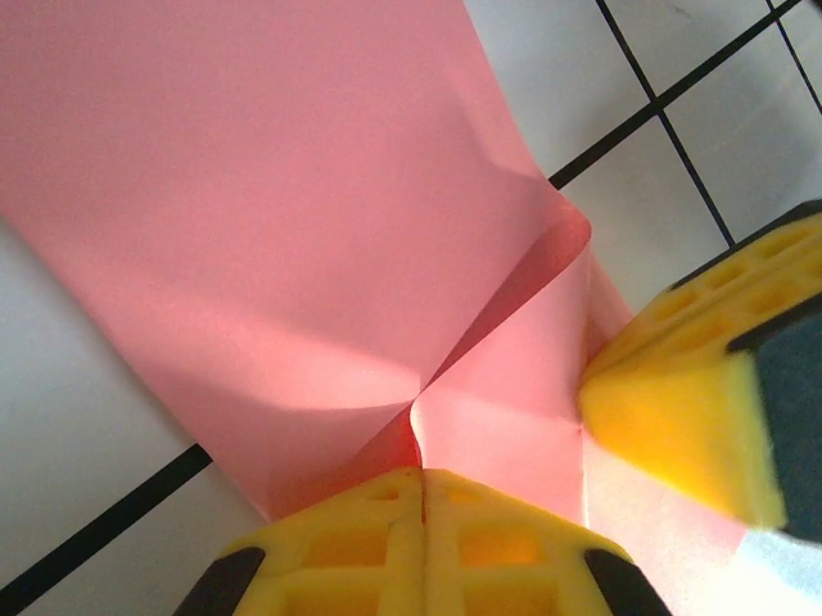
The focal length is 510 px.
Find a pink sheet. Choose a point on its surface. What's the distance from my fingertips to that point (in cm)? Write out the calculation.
Where the fingertips would meet: pixel (416, 495), depth ≈ 9.4 cm
Pink sheet: pixel (289, 198), depth ≈ 9.5 cm
Forward = object depth - fingertip depth = 9.5 - 9.4 = 0.1 cm
Right of the fingertips ≈ -2.4 cm
Down from the fingertips ≈ -5.5 cm
Straight-line distance = √(forward² + right² + down²) = √(0.1² + (-2.4)² + (-5.5)²) = 6.0 cm
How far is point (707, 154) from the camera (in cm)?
16.3
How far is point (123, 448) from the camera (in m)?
0.08
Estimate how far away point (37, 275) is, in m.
0.07
